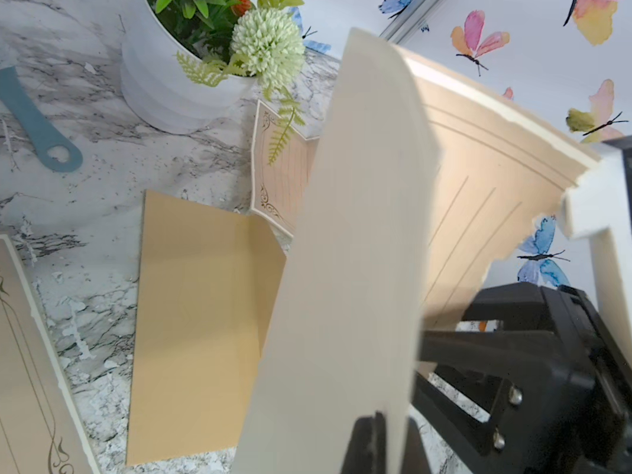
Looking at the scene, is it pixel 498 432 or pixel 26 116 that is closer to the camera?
pixel 498 432

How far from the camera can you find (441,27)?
0.757 metres

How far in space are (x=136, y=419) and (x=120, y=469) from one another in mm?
30

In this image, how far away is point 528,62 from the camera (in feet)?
2.120

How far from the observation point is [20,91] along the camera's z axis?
0.383m

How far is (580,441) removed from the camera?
131 millimetres

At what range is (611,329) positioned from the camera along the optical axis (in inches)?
5.63

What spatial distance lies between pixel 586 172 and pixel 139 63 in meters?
0.396

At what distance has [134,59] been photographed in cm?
39.6

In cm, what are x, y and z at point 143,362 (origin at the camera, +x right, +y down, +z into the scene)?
(-13.3, 9.2, 35.2)

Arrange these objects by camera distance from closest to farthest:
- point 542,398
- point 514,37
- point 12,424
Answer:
point 542,398 < point 12,424 < point 514,37

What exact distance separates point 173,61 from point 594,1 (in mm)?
643

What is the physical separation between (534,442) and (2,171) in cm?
40.3

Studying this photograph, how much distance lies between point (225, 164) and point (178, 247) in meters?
0.127

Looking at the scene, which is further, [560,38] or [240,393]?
[560,38]

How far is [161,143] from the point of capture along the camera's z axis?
0.453m

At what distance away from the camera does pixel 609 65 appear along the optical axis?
1.831 ft

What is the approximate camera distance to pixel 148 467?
32.6 centimetres

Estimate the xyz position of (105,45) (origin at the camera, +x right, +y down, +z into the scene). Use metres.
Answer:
(-0.225, -0.198, 0.463)

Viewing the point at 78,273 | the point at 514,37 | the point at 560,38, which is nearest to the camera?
the point at 78,273

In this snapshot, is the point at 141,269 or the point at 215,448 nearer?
the point at 215,448

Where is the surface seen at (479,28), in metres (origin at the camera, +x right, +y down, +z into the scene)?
(0.316, -0.377, 0.702)
